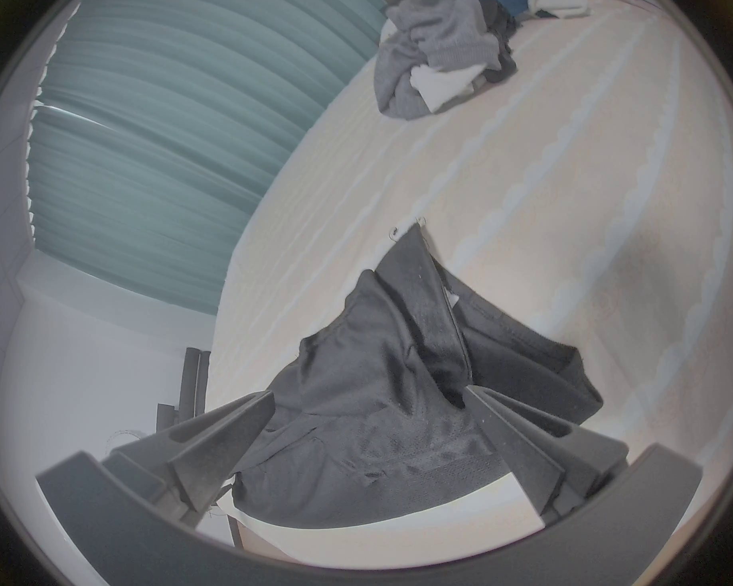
farthest of the surface at (419, 351) and the surface at (312, 124) ... the surface at (312, 124)
the surface at (299, 103) camera range ... 96cm
the surface at (410, 111) distance to camera ... 24cm
the surface at (190, 369) z-depth ... 166cm
range to the surface at (387, 416) ... 14cm
the surface at (190, 369) to the surface at (387, 416) straight line ... 249cm
the surface at (425, 454) z-depth ... 11cm
straight-line distance the surface at (410, 111) to the surface at (425, 454) ... 39cm
